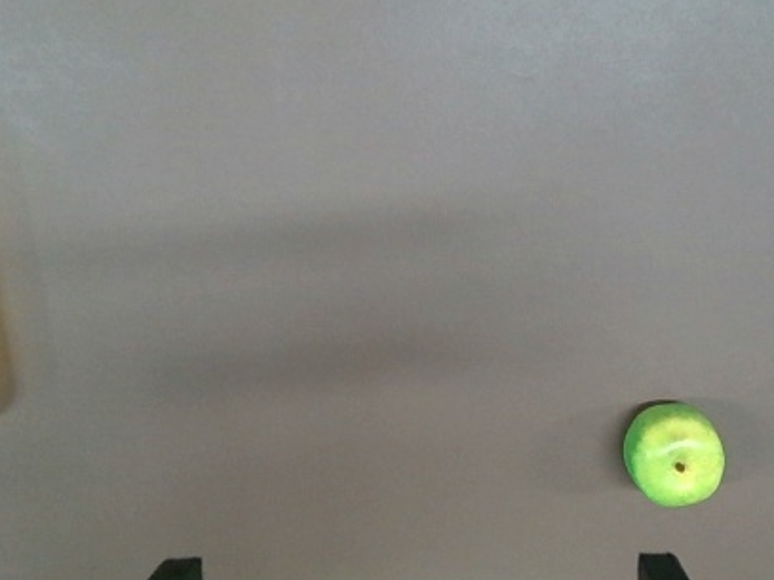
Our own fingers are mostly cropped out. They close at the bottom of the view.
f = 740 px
The lateral offset of the apple at (670, 445) from the gripper fingertips is 172 millimetres to the right.
Along the camera's viewing axis, the apple at (670, 445) is 577 millimetres out.
